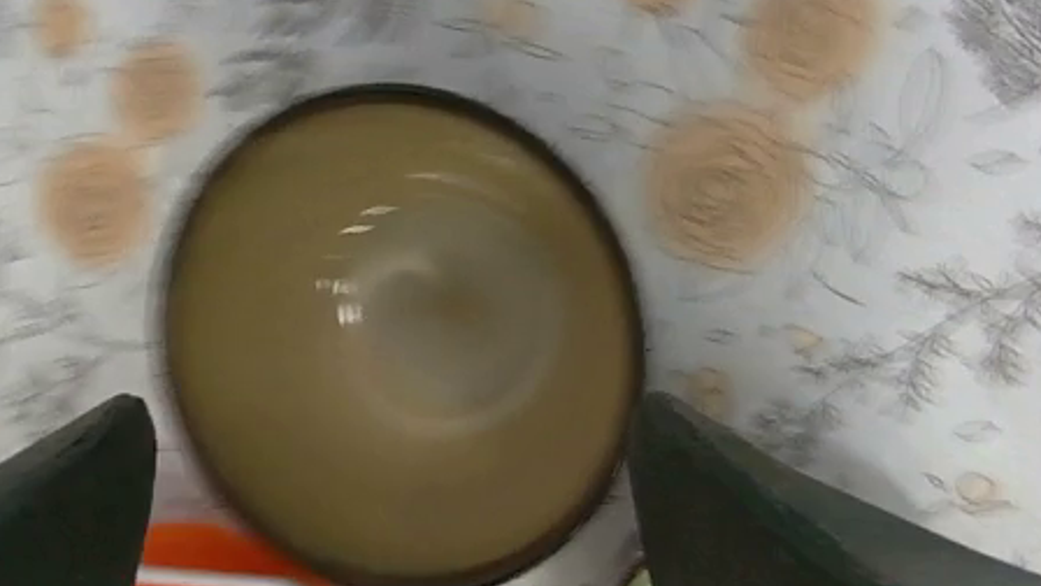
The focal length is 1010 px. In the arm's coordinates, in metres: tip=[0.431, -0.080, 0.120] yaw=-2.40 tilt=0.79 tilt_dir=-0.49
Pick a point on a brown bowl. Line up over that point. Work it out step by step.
Brown bowl: pixel (403, 329)
Where the gripper would land: (533, 310)
Offset right in the picture ≈ -0.037 m
Offset up in the picture ≈ -0.008 m
Picture right, in the arm's axes = (cos(yaw), sin(yaw)) = (cos(-2.40), sin(-2.40)) = (-0.737, -0.675)
Picture up, in the arm's axes = (-sin(yaw), cos(yaw)) = (0.675, -0.737)
Move = offset right * picture right + offset up * picture up = -0.037 * (-0.737, -0.675) + (-0.008) * (0.675, -0.737) = (0.022, 0.031) m
Goal = tip + move = (0.431, -0.080) + (0.022, 0.031) = (0.453, -0.049) m
Distance to move = sqrt(0.022^2 + 0.031^2) = 0.038 m
Lined up already (within 0.02 m)? 0.038 >= 0.02, so no
